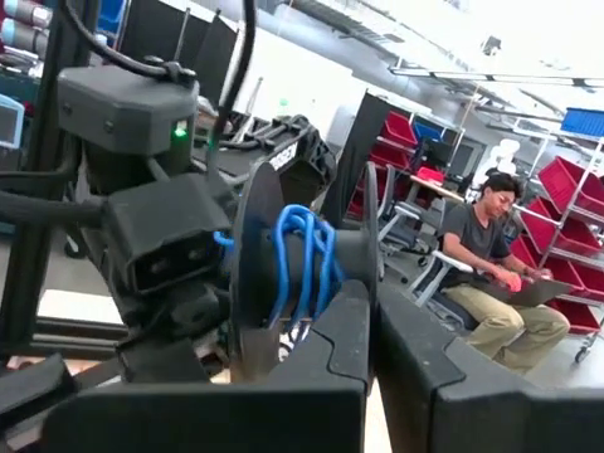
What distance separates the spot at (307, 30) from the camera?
It's roughly 511.4 centimeters from the lens.

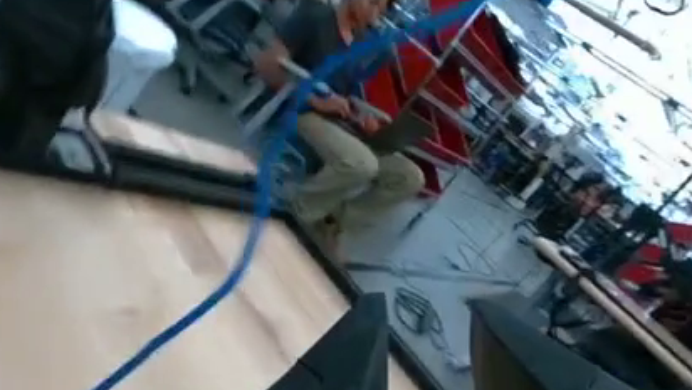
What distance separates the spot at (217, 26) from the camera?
It's roughly 349.9 centimeters from the lens.

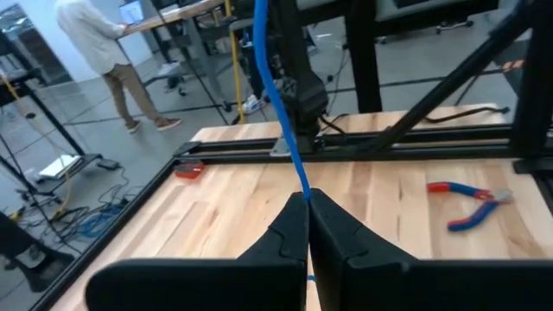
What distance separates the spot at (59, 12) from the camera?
It's roughly 241.2 centimeters from the lens.

